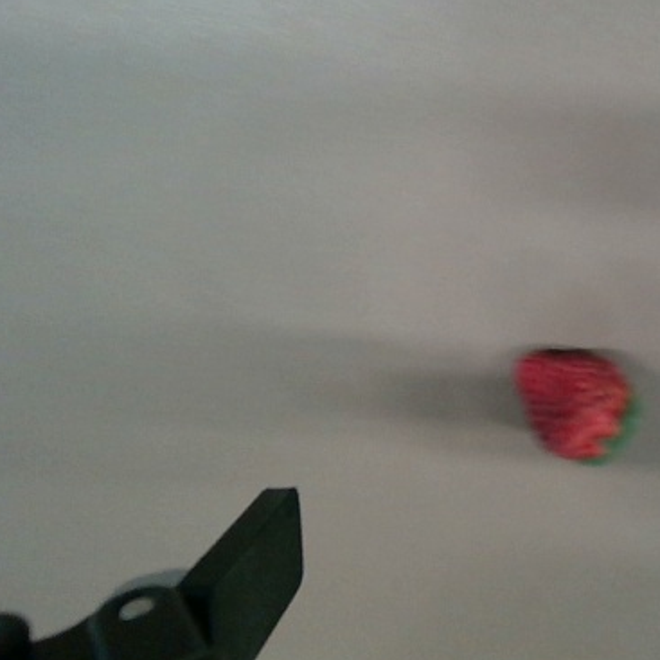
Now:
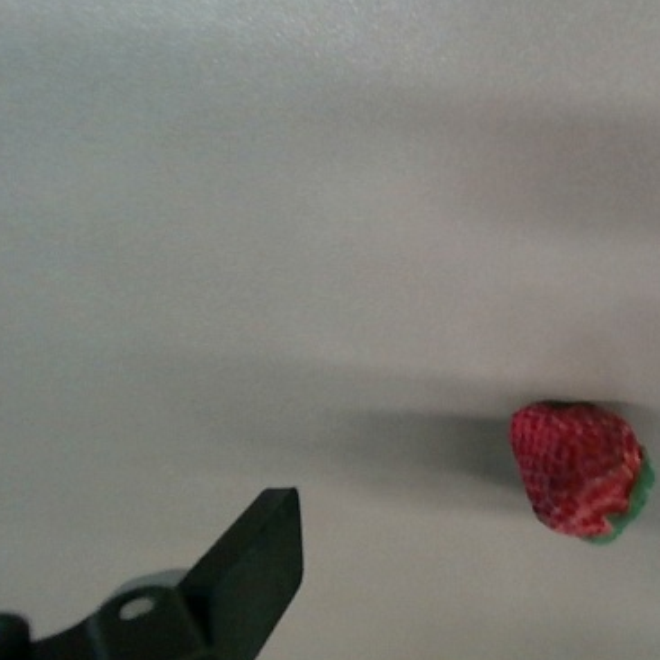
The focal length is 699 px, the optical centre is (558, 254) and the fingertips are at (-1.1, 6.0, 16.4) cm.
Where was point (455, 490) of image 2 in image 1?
[466, 425]
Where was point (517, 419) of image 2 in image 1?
[520, 363]
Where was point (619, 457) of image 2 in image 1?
[611, 394]
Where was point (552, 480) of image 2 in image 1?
[550, 413]
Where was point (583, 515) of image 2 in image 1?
[577, 441]
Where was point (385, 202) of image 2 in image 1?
[404, 182]
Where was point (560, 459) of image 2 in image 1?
[558, 396]
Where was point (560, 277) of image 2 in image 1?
[557, 244]
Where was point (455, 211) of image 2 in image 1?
[465, 189]
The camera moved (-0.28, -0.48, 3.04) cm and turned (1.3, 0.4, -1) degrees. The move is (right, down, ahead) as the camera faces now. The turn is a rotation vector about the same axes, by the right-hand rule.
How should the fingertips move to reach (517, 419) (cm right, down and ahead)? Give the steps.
Same point in image 1: (520, 363)
Lens distortion: small
With the camera's turn undone = (520, 363) rotated by (-1.3, -0.4, 1) degrees = (513, 379)
Parallax in y = 379 − 419 = -40 px
Pixels from centre = 379 − 254 = 125 px
Depth = (focal length × move down − pixels from centre × move ahead) ÷ parallax = (699 × (-0.48) − 125 × 3.04) ÷ (-40) = (-335.52 − 380) ÷ (-40) = -715.52 ÷ (-40) = 17.9 cm
Right of the camera = (x − centre x) × depth ÷ focal length = (517 − 558) × 17.9 ÷ 699 = -1.0 cm
Down from the camera = (y − centre y) × depth ÷ focal length = (419 − 254) × 17.9 ÷ 699 = 4.2 cm
Offset = (right, down, depth) − fingertips = (-1.0, 4.2, 17.9) − (-1.1, 6.0, 16.4) = (0.1, -1.8, 1.5) cm
Between the fingers? no
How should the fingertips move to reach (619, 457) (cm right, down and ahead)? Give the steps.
Same point in image 1: (611, 394)
Lens distortion: small
With the camera's turn undone = (611, 394) rotated by (-1.3, -0.4, 1) degrees = (604, 411)
Parallax in y = 411 − 457 = -46 px
Pixels from centre = 411 − 254 = 157 px
Depth = (focal length × move down − pixels from centre × move ahead) ÷ parallax = (699 × (-0.48) − 157 × 3.04) ÷ (-46) = (-335.52 − 477.28) ÷ (-46) = -812.8 ÷ (-46) = 17.7 cm
Right of the camera = (x − centre x) × depth ÷ focal length = (619 − 558) × 17.7 ÷ 699 = 1.5 cm
Down from the camera = (y − centre y) × depth ÷ focal length = (457 − 254) × 17.7 ÷ 699 = 5.1 cm
Offset = (right, down, depth) − fingertips = (1.5, 5.1, 17.7) − (-1.1, 6.0, 16.4) = (2.6, -0.9, 1.3) cm
Between the fingers? maybe
